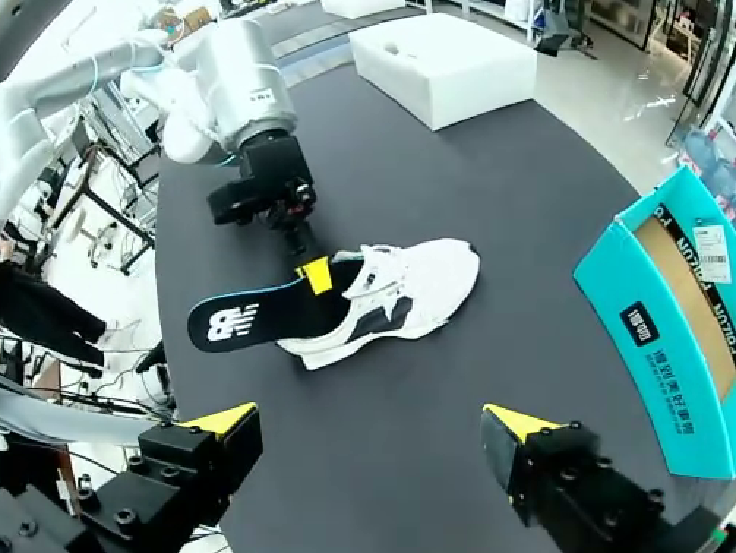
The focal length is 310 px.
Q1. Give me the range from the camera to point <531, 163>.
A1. 0.507m, roughly.

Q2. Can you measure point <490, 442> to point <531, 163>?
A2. Looks like 0.568m.

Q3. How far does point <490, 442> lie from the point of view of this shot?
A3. It's about 0.097m away.

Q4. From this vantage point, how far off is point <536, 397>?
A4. Point <536, 397> sits about 0.343m away.

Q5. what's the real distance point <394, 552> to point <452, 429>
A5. ~0.197m

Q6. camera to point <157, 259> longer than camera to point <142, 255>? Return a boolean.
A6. False

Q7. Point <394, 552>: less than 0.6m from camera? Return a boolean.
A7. True

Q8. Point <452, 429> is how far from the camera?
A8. Looks like 0.350m.

